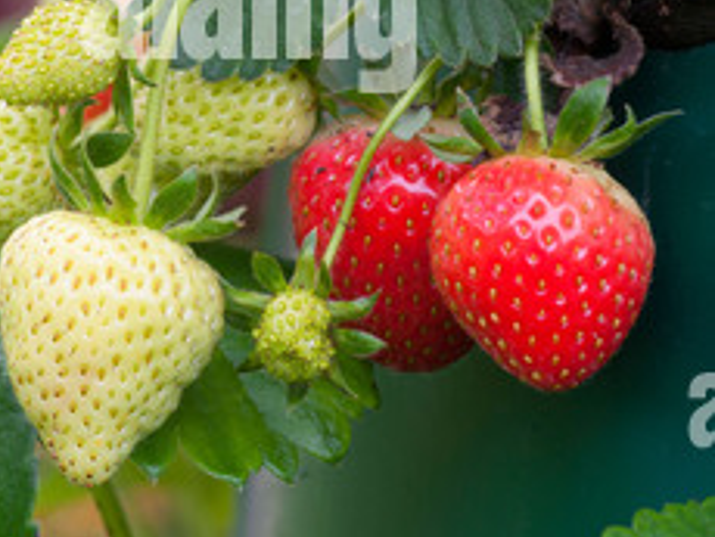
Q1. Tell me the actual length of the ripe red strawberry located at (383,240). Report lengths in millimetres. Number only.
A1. 36

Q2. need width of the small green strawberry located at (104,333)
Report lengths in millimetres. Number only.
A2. 33

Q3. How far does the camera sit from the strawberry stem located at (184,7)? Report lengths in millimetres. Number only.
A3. 348

